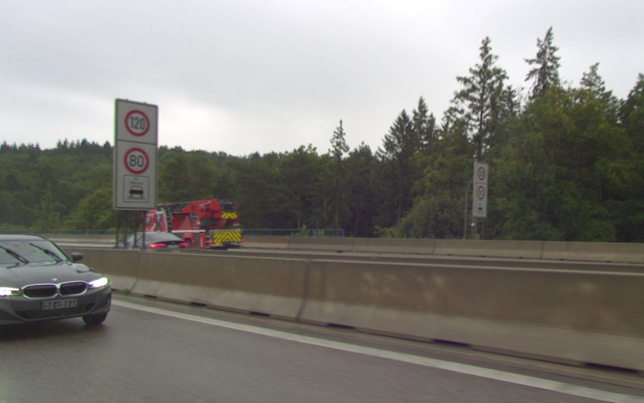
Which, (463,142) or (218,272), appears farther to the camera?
(463,142)

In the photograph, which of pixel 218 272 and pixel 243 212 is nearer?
pixel 218 272

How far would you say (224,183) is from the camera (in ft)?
251

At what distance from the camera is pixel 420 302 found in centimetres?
734

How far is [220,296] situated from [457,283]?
5.39 metres

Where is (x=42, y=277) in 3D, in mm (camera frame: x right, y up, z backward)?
(-5053, -1350, -10502)

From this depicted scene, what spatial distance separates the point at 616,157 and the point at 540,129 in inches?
685

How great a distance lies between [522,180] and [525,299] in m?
46.4

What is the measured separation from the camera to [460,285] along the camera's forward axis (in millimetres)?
6918

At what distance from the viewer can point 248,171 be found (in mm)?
74169

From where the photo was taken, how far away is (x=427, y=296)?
23.8 feet

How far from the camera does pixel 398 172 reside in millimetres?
77840

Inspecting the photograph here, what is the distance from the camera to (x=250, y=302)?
10.1 metres

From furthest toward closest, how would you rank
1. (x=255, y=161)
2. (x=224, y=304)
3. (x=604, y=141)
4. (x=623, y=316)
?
(x=255, y=161), (x=604, y=141), (x=224, y=304), (x=623, y=316)

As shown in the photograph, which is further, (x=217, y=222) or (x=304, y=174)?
(x=304, y=174)

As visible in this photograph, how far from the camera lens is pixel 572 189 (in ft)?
176

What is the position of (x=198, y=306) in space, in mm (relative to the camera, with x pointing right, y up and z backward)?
(-2500, -2093, -11403)

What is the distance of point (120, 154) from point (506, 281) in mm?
12056

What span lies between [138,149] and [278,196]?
5639 cm

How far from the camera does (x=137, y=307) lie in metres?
11.3

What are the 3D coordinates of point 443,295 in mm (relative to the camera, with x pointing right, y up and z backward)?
(1621, -1207, -7090)

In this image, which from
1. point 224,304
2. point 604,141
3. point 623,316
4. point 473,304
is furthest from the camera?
point 604,141

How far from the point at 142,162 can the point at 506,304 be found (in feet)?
39.8
